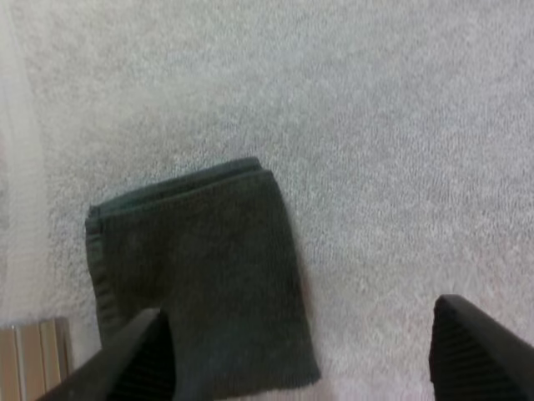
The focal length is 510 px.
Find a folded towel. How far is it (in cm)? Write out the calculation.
Location: (201, 268)
Opposite edges: (96, 307), (299, 267)
Span in the image = sqrt((299 - 96)^2 + (307 - 267)^2) = 207 px
Real span: about 13.7 cm
Depth = focal length * real span / span in the image = 510 * 13.7 / 207 = 33.8 cm
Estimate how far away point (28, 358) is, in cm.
35.9
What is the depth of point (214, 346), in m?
0.329
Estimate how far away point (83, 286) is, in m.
0.373
